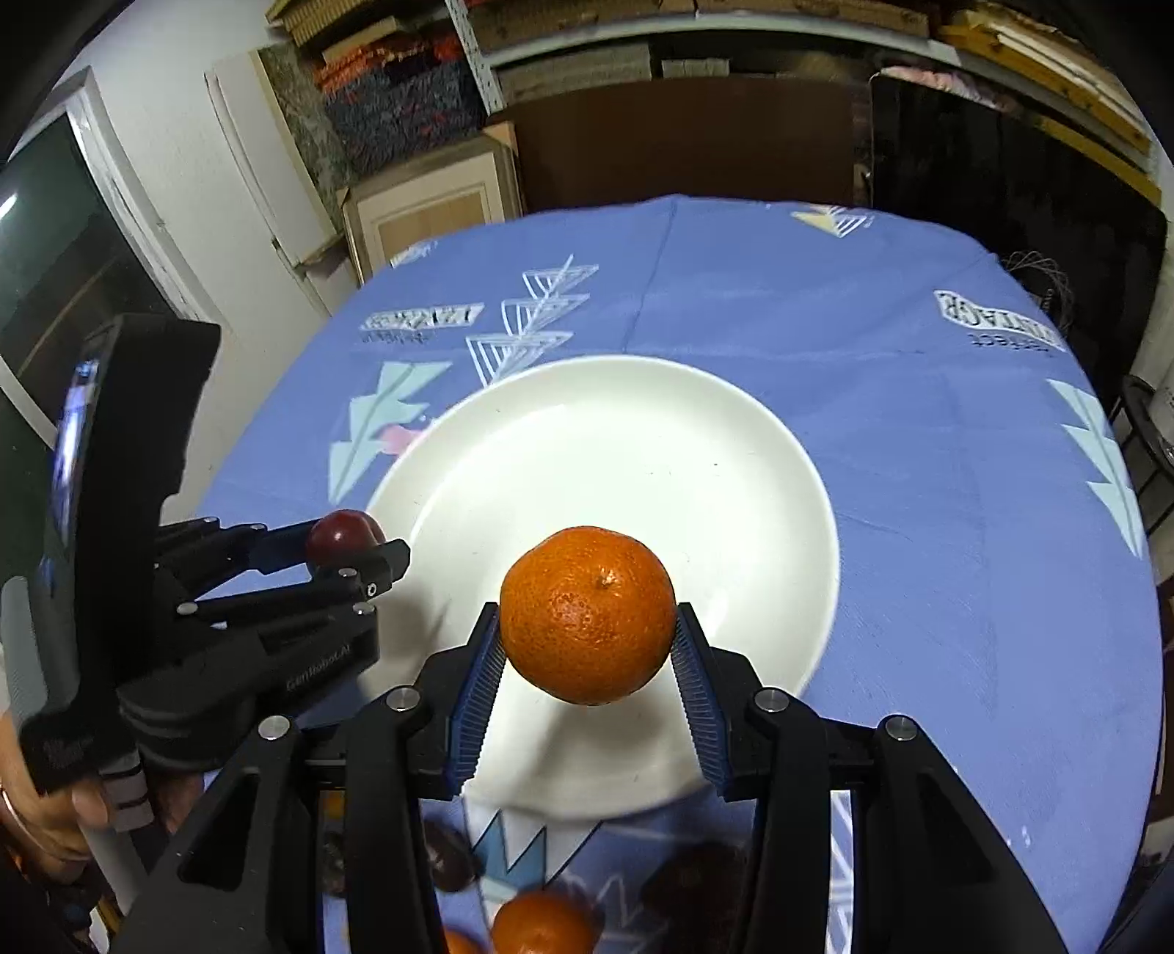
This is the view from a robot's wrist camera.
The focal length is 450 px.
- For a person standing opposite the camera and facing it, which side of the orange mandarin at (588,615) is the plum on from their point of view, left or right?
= right
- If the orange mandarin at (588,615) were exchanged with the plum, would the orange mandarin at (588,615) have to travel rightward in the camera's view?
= no
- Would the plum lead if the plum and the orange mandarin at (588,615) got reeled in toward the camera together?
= no
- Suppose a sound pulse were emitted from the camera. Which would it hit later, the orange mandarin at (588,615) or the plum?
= the plum
